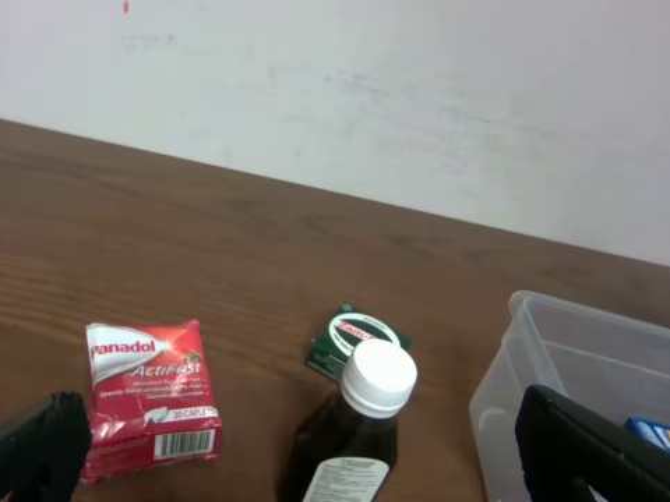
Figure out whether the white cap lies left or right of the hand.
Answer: Right.
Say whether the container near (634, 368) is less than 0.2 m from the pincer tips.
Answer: No.
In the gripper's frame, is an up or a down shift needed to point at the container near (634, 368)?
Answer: Down.
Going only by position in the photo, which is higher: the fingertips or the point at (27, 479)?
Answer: The fingertips.
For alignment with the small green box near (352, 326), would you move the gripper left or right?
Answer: Right.
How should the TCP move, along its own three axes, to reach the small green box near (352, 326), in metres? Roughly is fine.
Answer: 0.05 m right / 0.13 m down / 0.22 m forward.
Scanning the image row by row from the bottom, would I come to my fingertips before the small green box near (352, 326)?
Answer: Yes.
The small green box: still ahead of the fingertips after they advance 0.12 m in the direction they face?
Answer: Yes.
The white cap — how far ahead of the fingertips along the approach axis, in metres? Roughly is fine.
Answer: 0.08 m.
